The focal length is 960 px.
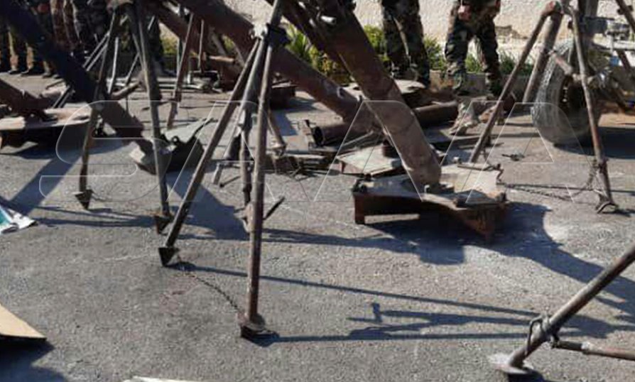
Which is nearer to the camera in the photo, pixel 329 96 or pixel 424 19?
pixel 329 96

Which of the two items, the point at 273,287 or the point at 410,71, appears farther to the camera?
the point at 410,71

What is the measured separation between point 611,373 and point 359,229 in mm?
2210

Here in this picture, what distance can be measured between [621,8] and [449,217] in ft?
5.43

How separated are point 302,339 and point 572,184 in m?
2.78

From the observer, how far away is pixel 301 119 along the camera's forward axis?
8754mm

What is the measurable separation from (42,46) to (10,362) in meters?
4.25

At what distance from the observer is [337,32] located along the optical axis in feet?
15.7

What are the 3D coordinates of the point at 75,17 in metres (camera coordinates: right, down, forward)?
(-2.96, -2.13, 11.72)

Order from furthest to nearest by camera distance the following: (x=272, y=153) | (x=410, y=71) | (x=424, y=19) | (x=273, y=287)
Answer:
(x=424, y=19) > (x=410, y=71) > (x=272, y=153) > (x=273, y=287)

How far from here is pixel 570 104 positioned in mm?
7133

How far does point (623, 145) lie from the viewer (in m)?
7.19

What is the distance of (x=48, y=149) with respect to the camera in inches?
331

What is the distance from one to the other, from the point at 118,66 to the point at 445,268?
8.13 m

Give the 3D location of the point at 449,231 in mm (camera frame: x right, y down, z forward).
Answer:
(757, 233, 5535)

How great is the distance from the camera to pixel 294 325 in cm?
441

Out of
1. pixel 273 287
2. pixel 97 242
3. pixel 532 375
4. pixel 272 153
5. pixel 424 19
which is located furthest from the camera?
pixel 424 19

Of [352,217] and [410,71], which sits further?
[410,71]

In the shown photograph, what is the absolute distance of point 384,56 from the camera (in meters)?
9.46

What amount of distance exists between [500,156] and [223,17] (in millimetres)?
2607

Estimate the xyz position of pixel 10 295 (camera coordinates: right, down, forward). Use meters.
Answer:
(-1.59, 0.54, 5.01)

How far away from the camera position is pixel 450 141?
23.6 ft

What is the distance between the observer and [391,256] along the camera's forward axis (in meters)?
5.22
